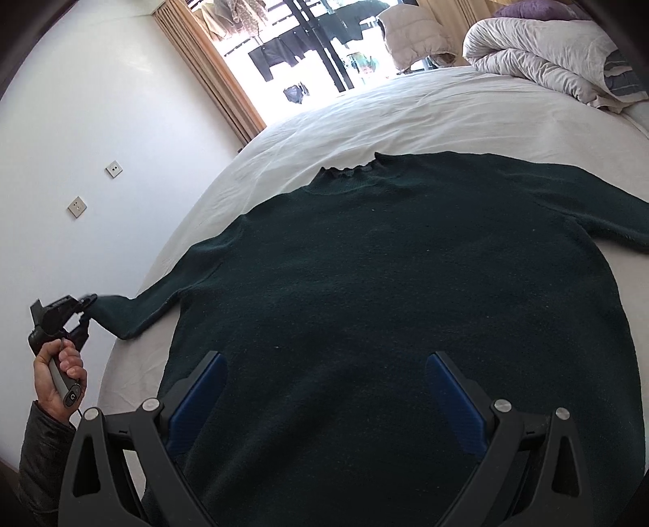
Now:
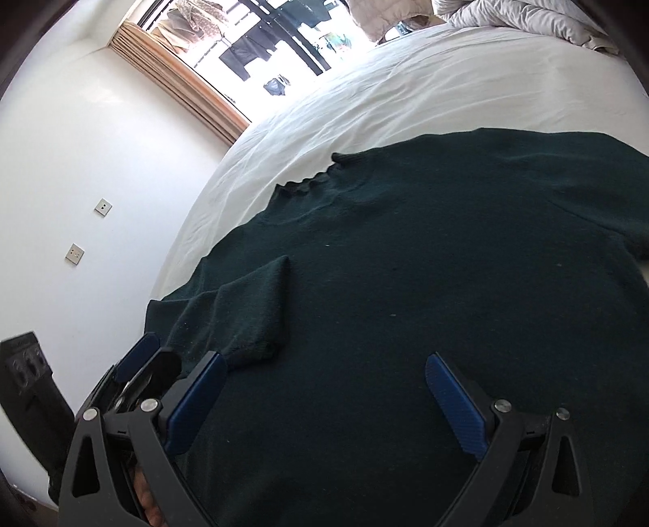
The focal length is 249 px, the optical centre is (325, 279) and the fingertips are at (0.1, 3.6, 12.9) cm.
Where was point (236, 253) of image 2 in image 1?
[281, 212]
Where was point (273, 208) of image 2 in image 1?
[319, 184]
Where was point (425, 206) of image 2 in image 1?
[449, 191]
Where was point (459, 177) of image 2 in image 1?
[472, 179]
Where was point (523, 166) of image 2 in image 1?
[515, 180]
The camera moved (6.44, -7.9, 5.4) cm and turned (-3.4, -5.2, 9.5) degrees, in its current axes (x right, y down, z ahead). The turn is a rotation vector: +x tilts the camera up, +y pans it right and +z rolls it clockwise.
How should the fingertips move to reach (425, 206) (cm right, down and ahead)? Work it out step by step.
Match in image 1: (449, 191)
Lens distortion: too large to triangulate
Depth by eye ~ 16.5 cm
Right of the camera ~ 7.3 cm
Down from the camera ~ -5.4 cm
From the fingertips = (right, down, depth) - fingertips = (7.3, -5.4, 16.5) - (0.1, 3.6, 12.9) = (7.2, -9.0, 3.6) cm
Would closing now pinch that exact spot? no
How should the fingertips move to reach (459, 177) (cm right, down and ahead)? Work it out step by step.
Match in image 1: (472, 179)
Lens distortion: too large to triangulate
Depth by eye ~ 16.0 cm
Right of the camera ~ 10.4 cm
Down from the camera ~ -7.9 cm
From the fingertips = (right, down, depth) - fingertips = (10.4, -7.9, 16.0) - (0.1, 3.6, 12.9) = (10.3, -11.5, 3.1) cm
Would closing now pinch that exact spot? no
